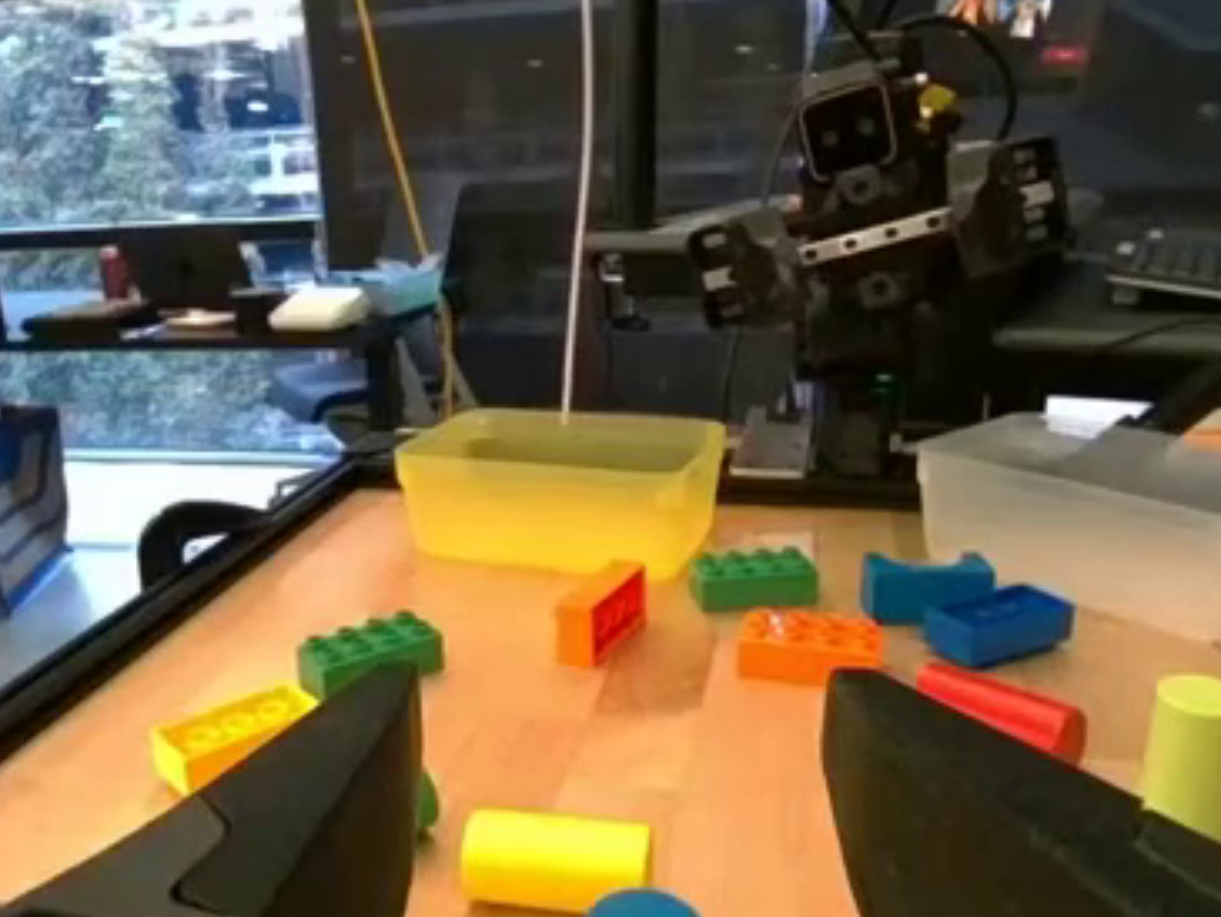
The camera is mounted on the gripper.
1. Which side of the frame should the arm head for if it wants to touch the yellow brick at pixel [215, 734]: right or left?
left
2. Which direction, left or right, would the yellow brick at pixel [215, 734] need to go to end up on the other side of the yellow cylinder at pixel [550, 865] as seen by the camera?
right
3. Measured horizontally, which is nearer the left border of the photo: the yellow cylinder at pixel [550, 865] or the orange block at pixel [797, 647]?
the yellow cylinder
